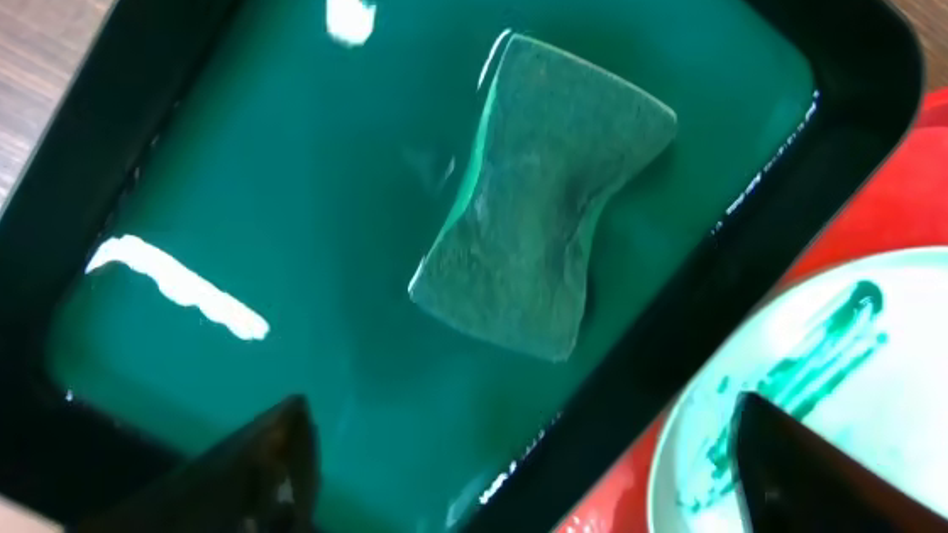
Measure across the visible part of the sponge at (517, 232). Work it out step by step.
Real span: about 8.8 cm
Opposite edges: (469, 335), (595, 67)
Apparent span = sqrt((595 - 469)^2 + (335 - 67)^2) = 296 px
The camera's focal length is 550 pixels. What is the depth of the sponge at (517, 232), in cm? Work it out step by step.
Distance from the camera = focal length * real span / apparent span = 550 * 8.8 / 296 = 16.4 cm
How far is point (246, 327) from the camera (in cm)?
19.8
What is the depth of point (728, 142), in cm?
18.9
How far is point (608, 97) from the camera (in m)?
0.156
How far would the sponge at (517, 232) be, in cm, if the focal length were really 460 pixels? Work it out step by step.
Distance from the camera = focal length * real span / apparent span = 460 * 8.8 / 296 = 13.7 cm
